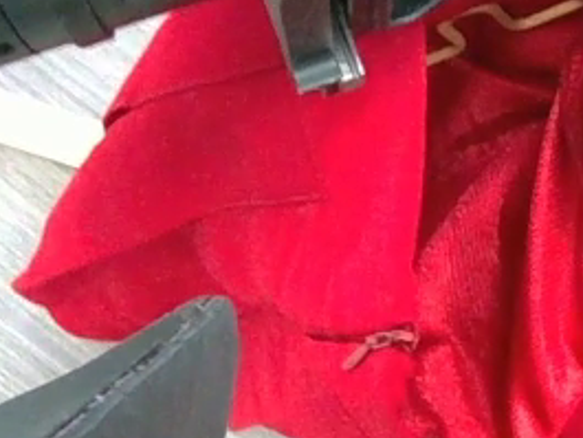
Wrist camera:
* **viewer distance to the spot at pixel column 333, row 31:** 21 centimetres.
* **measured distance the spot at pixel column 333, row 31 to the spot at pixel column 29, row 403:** 13 centimetres.
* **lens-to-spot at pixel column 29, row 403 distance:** 11 centimetres.
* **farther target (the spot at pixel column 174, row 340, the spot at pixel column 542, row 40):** The spot at pixel column 542, row 40.
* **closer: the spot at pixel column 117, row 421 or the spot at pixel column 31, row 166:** The spot at pixel column 117, row 421.
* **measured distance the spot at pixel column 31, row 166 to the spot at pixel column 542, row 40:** 45 centimetres.
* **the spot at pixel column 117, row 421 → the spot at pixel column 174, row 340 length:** 2 centimetres.
